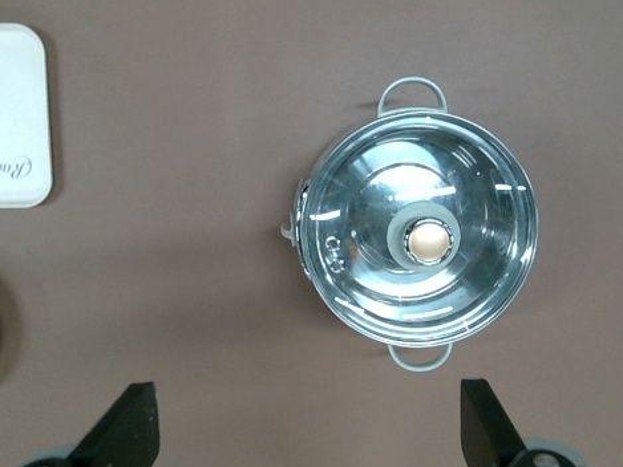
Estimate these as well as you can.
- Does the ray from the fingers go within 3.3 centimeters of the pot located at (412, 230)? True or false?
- False
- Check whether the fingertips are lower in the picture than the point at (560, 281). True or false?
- True.
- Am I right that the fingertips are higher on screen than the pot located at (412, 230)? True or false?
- False.
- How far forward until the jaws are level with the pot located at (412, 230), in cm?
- Something like 31.0 centimeters.
